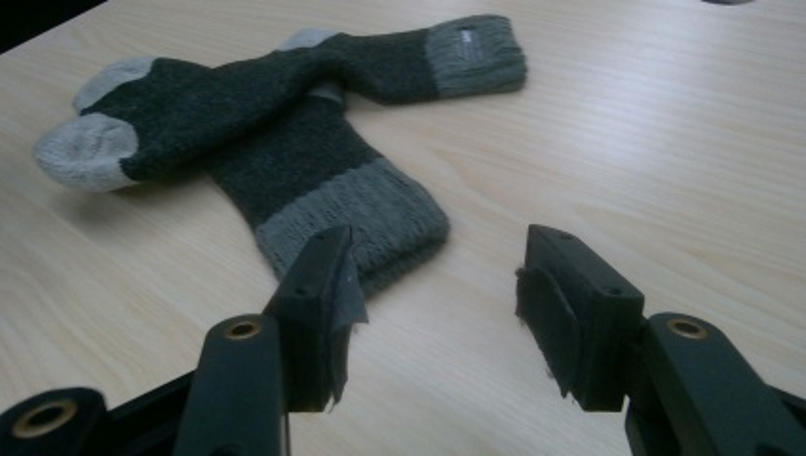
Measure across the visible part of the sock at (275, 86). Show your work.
True size ≈ 29.6 cm
Opposite edges: (37, 146), (509, 28)
Size in pixels = √((509 − 37)² + (146 − 28)²) = 487 px
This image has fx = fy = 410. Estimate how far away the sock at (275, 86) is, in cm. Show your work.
Depth = focal length × true size / size in pixels = 410 × 29.6 / 487 = 24.9 cm
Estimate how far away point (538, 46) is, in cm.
29.7
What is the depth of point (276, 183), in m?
0.228
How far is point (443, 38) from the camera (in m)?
0.286
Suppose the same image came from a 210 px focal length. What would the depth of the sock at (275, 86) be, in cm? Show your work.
Depth = focal length × true size / size in pixels = 210 × 29.6 / 487 = 12.8 cm
